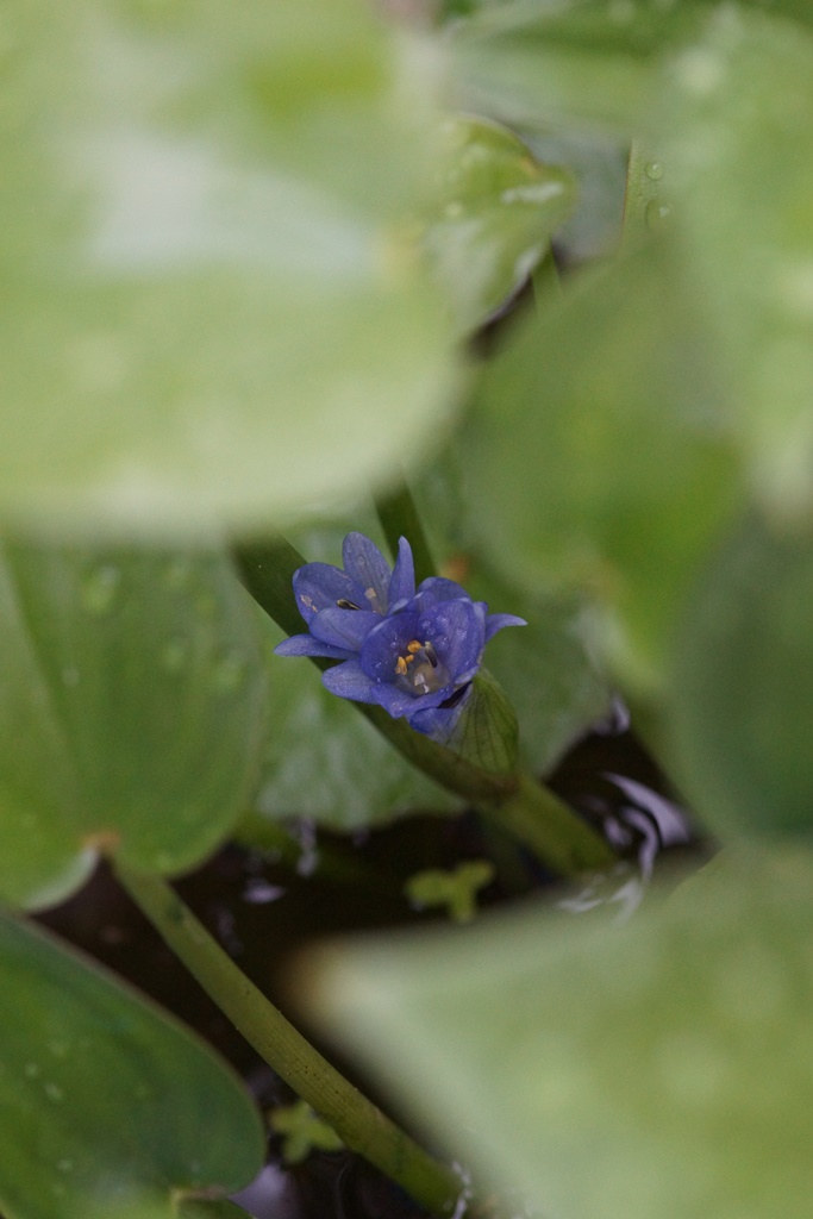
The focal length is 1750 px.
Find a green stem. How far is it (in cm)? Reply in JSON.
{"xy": [433, 757], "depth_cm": 23.3}
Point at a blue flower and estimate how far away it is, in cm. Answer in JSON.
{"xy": [394, 632], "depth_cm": 22.0}
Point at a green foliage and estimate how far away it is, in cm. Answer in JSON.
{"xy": [492, 214], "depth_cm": 22.1}
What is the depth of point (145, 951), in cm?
32.8
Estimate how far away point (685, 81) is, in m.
0.165
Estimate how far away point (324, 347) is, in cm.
15.1
